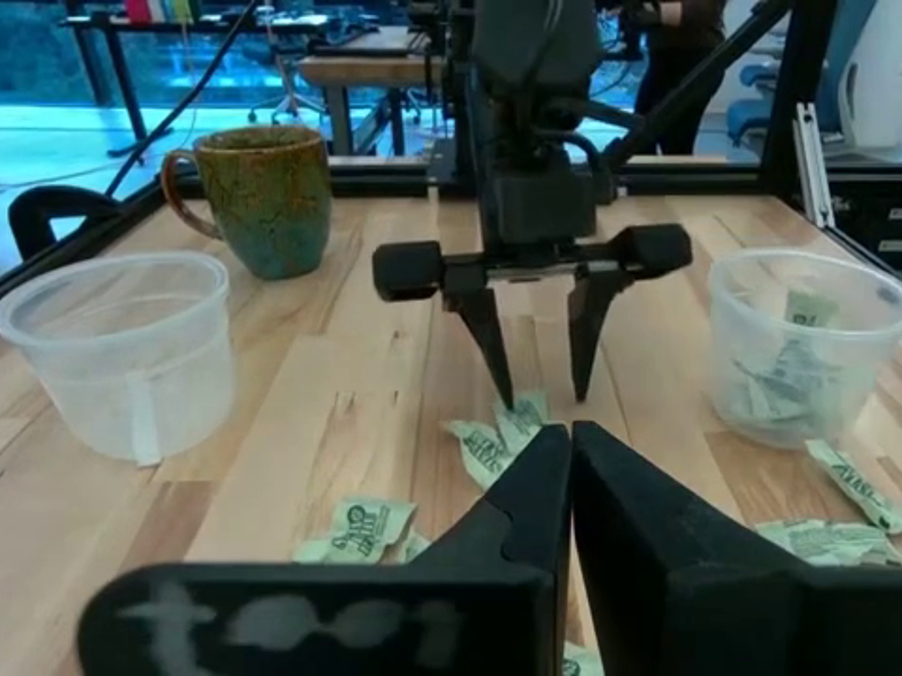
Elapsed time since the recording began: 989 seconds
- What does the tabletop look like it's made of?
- The tabletop looks like it is made of wood.
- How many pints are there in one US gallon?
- There are 8 pints in one US gallon.
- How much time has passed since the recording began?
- 989 seconds have passed since the recording began.
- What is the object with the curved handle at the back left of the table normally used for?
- Drinking hot beverages
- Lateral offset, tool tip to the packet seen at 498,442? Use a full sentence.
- The left-right offset of the packet seen at 498,442 with respect to the end effector is 0.9 in to the left.
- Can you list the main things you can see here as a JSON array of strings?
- ["mug", "clear plastic tub on the left", "clear plastic tub on the right", "pale green packets", "black robot grippers", "table", "person in the background"]
